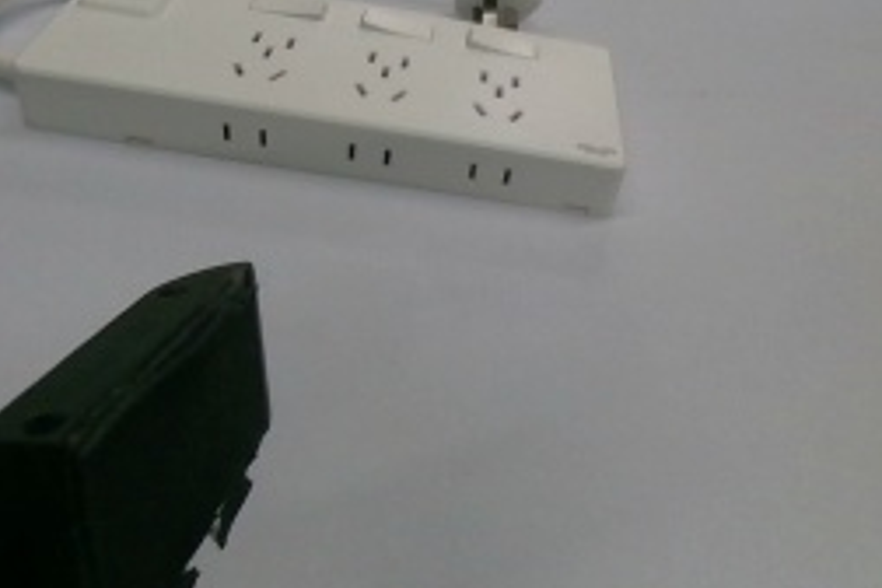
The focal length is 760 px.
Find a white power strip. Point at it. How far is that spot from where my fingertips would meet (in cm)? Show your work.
Where the fingertips would meet: pixel (580, 299), depth ≈ 11.4 cm
White power strip: pixel (229, 68), depth ≈ 27.4 cm
Forward = object depth - fingertip depth = 27.4 - 11.4 = 16.0 cm
Right of the fingertips ≈ -11.3 cm
Down from the fingertips ≈ -7.3 cm
Total distance = √(forward² + right² + down²) = √(16.0² + (-11.3)² + (-7.3)²) = 20.9 cm
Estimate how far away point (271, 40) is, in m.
0.29
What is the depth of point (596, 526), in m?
0.20
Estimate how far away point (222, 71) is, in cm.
27.1
